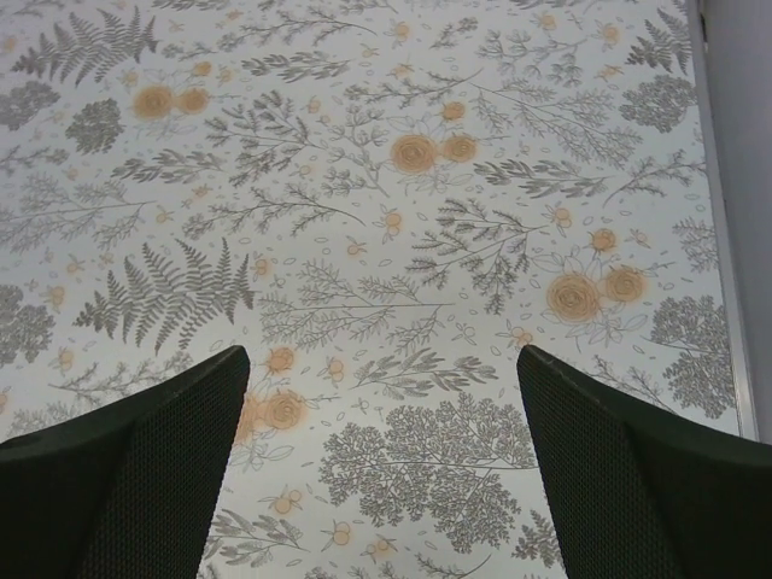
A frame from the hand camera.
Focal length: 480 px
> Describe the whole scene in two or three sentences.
A pale surface printed with grey ferns, leafy sprigs and orange flowers fills most of the view. Two dark, textured gripper fingers reach in from the lower left and lower right, with nothing between them but the patterned surface. A plain grey strip runs along the right side.
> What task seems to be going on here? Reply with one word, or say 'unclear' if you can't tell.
Unclear
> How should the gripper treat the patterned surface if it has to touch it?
Lower the fingertips slowly and press only lightly, so the printed surface isn't scratched.
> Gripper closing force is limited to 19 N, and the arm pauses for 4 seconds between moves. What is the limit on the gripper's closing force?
19 N
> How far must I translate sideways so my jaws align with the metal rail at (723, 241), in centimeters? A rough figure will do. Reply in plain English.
It comes to 27 centimeters right.
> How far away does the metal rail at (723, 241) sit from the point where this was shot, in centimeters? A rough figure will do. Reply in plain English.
The camera is 37 centimeters from the metal rail at (723, 241).
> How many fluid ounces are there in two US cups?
There are 16 US fluid ounces in two US cups.
